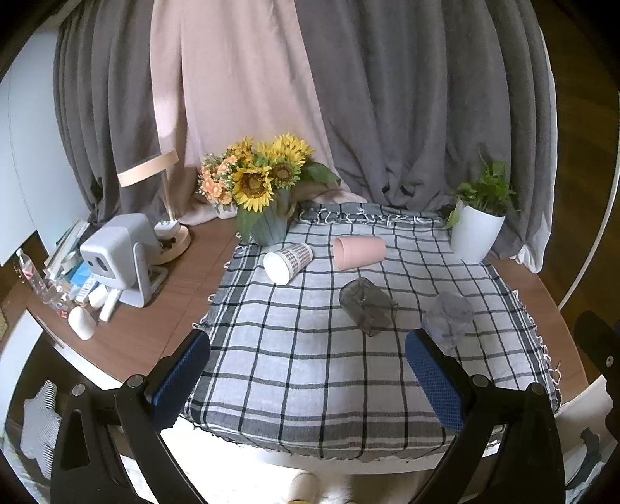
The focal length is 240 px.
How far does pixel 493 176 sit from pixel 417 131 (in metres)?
0.232

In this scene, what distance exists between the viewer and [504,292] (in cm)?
43.1

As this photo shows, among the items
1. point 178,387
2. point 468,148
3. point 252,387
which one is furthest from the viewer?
point 468,148

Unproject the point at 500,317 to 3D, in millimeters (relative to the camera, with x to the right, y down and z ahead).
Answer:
(421, 118, 382)

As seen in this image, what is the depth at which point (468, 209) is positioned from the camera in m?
0.459

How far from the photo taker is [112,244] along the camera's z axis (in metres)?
0.360

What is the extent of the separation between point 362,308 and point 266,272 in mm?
230

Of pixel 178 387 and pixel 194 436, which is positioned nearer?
pixel 178 387

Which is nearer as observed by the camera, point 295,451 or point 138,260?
point 295,451

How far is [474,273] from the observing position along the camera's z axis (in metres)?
0.493

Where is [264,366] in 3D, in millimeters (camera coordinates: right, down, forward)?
(-70, 169, 357)

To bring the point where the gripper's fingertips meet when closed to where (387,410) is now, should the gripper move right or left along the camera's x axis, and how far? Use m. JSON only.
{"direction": "right", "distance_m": 0.117}

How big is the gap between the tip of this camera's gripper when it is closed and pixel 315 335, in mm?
288

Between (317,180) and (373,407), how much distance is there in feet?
1.654

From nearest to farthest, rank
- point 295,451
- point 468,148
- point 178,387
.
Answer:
1. point 178,387
2. point 295,451
3. point 468,148

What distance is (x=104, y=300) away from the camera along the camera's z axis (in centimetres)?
45.6

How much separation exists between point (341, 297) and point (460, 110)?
590 mm

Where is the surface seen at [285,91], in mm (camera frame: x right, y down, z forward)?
(-57, -436, 488)

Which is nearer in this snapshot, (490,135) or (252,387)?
(252,387)

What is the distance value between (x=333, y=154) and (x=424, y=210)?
33.1 centimetres

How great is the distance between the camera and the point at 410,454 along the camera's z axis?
0.239 metres

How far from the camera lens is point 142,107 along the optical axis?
51.3 centimetres

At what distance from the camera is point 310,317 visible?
1.429 ft

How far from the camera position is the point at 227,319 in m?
0.437

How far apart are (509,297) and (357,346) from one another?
0.408 m

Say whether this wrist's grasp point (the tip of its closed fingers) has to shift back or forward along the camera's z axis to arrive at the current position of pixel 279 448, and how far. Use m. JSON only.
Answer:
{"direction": "forward", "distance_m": 0.138}

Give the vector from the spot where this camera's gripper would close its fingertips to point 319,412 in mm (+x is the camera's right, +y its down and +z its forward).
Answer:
(18, 180, 164)
